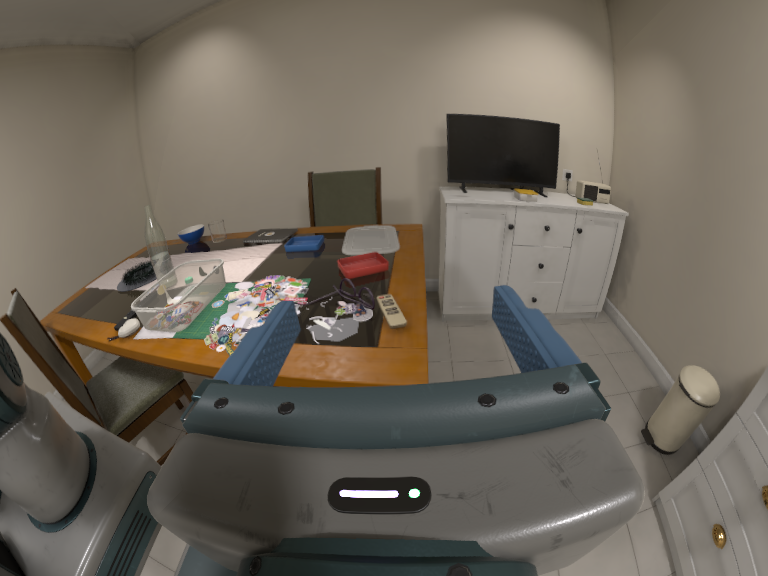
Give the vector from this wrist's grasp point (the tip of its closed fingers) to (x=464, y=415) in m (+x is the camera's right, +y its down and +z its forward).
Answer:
(0.013, 0.018, -0.101)

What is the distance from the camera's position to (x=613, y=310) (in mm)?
1717

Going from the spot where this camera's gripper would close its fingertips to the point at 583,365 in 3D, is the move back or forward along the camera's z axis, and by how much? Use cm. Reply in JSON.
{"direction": "back", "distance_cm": 7.9}

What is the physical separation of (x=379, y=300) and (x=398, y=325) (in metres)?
0.105

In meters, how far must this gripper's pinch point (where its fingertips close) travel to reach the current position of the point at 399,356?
0.388

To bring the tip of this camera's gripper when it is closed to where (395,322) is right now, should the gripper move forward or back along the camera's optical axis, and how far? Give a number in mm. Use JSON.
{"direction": "forward", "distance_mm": 443}

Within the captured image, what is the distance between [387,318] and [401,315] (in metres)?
0.031

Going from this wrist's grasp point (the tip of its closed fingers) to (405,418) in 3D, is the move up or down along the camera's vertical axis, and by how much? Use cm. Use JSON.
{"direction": "down", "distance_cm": 1.8}

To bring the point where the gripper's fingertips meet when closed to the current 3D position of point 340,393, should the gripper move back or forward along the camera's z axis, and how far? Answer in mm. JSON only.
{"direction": "back", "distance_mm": 89}

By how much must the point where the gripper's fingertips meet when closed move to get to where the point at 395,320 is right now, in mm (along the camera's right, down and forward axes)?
(18, 55, 449)

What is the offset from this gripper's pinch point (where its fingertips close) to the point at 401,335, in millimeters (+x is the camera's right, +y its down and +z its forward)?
(29, 83, 425)

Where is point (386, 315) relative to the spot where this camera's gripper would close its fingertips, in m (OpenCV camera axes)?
(0.000, 0.047, 0.467)

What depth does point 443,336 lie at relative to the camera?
177.4 centimetres

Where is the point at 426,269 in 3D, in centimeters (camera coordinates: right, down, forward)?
(31.6, -13.8, 219.9)

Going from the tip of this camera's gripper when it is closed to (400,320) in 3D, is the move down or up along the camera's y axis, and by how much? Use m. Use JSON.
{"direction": "down", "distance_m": 0.055}

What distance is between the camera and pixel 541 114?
1.553 metres

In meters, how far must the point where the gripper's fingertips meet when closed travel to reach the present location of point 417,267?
0.710

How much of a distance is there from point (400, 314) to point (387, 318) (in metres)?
0.031

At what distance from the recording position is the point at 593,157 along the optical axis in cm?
162.1

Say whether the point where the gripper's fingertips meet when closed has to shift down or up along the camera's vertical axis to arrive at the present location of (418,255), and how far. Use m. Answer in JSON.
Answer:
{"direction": "up", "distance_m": 0.115}
